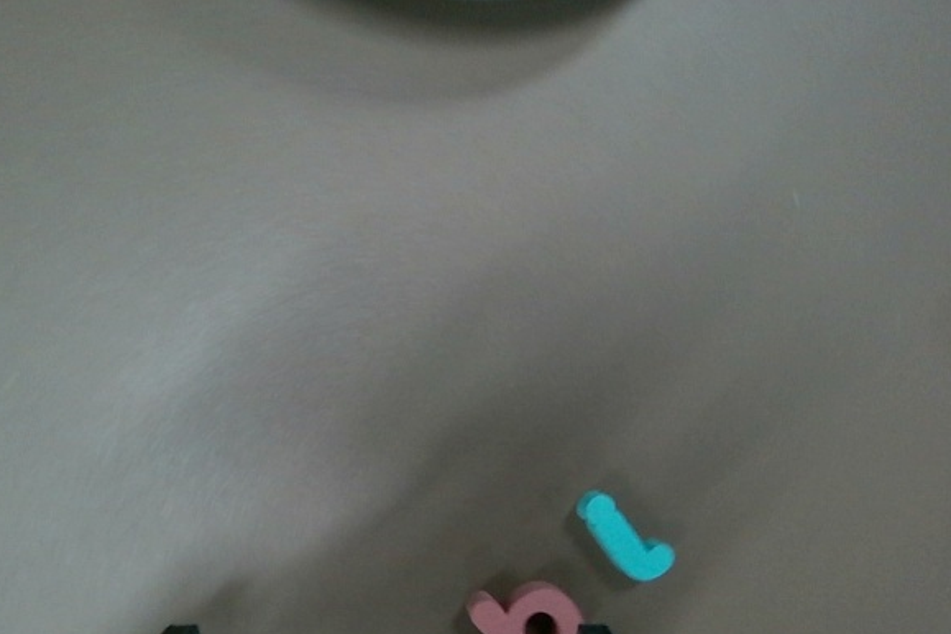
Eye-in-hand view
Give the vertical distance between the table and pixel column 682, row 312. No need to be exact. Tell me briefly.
Measured up from the table, pixel column 682, row 312 is at 0 cm.
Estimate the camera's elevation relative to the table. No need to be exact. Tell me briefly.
The camera is 19 cm above the table.
